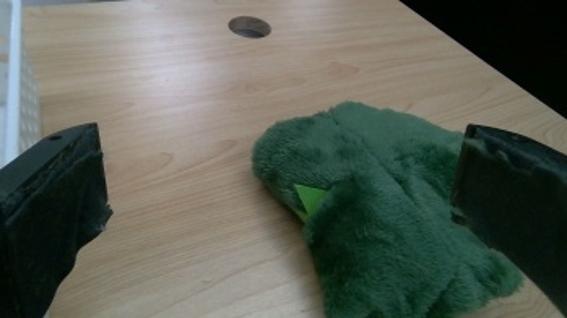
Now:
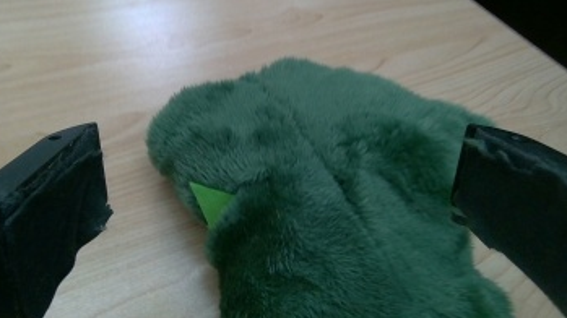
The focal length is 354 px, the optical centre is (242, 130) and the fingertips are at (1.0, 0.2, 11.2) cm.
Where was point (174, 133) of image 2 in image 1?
[276, 152]
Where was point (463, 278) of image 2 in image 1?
[484, 249]
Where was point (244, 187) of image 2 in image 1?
[336, 184]
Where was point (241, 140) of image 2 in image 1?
[328, 155]
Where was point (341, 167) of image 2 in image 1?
[399, 173]
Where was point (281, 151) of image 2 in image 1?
[358, 162]
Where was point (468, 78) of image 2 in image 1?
[479, 119]
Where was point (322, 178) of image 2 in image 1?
[387, 179]
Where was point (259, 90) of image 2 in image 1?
[333, 123]
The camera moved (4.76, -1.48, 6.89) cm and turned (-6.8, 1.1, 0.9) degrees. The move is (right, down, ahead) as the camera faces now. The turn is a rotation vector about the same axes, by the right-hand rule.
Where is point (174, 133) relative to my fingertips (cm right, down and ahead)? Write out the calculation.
Same point in image 1: (276, 152)
Lens distortion: small
Without the rotation = (276, 152) rotated by (6.8, -1.1, -0.9) degrees = (269, 109)
Shift in x = 269 - 174 = 95 px
Pixels from centre = 269 - 242 = 27 px
Depth = (focal length × move right - pixels from centre × move ahead) / shift = (354 × 4.76 - 27 × 6.89) / 95 = (1685.04 - 186.03) / 95 = 1499.01 / 95 = 15.8 cm
Right of the camera = (x - centre x) × depth / focal length = (174 - 242) × 15.8 / 354 = -3.0 cm
Down from the camera = (y - centre y) × depth / focal length = (133 - 130) × 15.8 / 354 = 0.1 cm
From the fingertips = (right, down, depth) - fingertips = (-3.0, 0.1, 15.8) - (1.0, 0.2, 11.2) = (-4.0, -0.1, 4.6) cm
Between the fingers? no
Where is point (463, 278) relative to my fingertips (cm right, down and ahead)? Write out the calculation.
Same point in image 1: (484, 249)
Lens distortion: small
Without the rotation = (484, 249) rotated by (6.8, -1.1, -0.9) degrees = (468, 199)
Shift in y = 199 - 278 = -79 px
Pixels from centre = 199 - 130 = 69 px
Depth = (focal length × move down - pixels from centre × move ahead) / shift = (354 × (-1.48) - 69 × 6.89) / (-79) = (-523.92 - 475.41) / (-79) = -999.33 / (-79) = 12.6 cm
Right of the camera = (x - centre x) × depth / focal length = (463 - 242) × 12.6 / 354 = 7.9 cm
Down from the camera = (y - centre y) × depth / focal length = (278 - 130) × 12.6 / 354 = 5.3 cm
From the fingertips = (right, down, depth) - fingertips = (7.9, 5.3, 12.6) - (1.0, 0.2, 11.2) = (6.9, 5.1, 1.4) cm
Between the fingers? no
